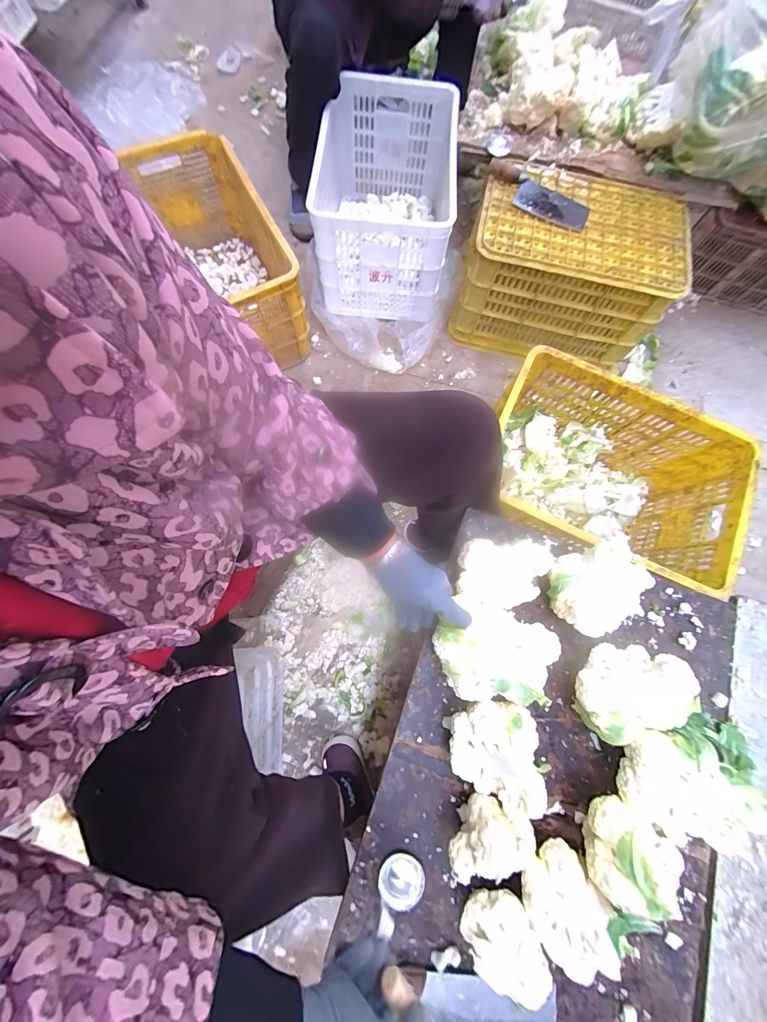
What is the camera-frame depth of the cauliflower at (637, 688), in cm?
53.3
